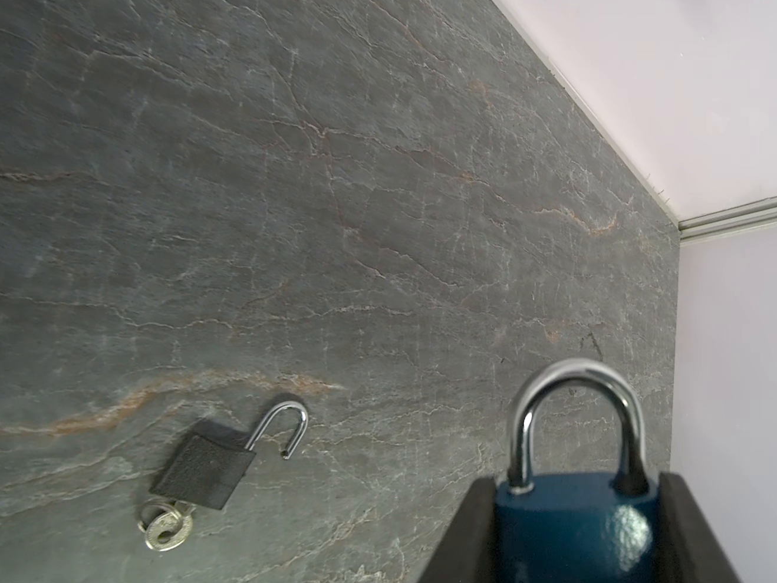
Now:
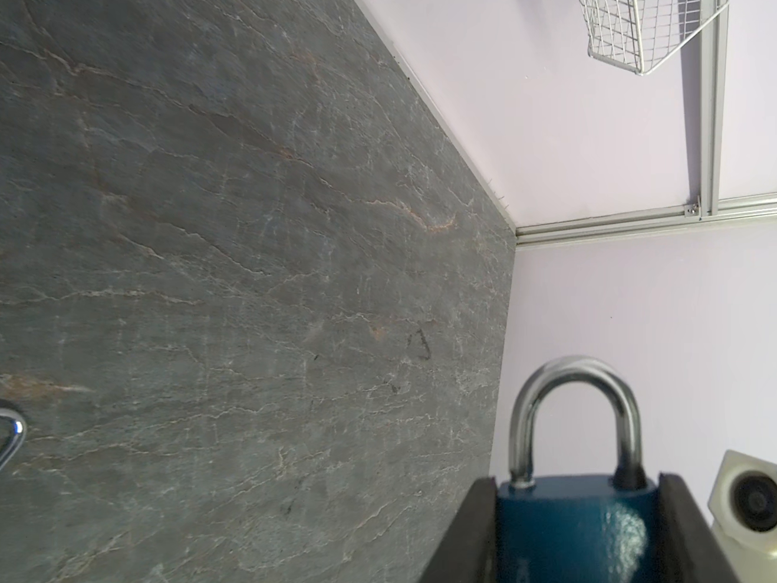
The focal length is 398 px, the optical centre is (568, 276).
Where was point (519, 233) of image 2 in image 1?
[683, 227]
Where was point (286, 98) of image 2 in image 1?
[464, 127]
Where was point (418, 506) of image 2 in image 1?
hidden
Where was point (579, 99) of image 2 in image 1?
[746, 61]
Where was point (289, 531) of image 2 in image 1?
hidden
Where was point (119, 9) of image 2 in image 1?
[347, 79]
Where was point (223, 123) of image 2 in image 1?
[419, 157]
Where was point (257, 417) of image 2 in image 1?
[459, 415]
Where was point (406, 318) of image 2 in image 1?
[577, 321]
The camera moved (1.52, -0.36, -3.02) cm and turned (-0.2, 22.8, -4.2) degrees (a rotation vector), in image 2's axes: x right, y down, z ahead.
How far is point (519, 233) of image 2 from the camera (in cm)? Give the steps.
Same point in image 1: (683, 227)
Lens distortion: small
Corrected for the turn = (683, 227) rotated by (0.2, -22.8, 4.2) degrees = (525, 230)
Parallax in x = 525 − 519 = 6 px, too small to triangulate
Depth by eye ≈ 86.6 cm
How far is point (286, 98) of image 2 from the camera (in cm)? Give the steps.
Same point in image 1: (464, 127)
Lens distortion: small, but non-square pixels can throw off triangulation
Depth by eye ≈ 34.9 cm
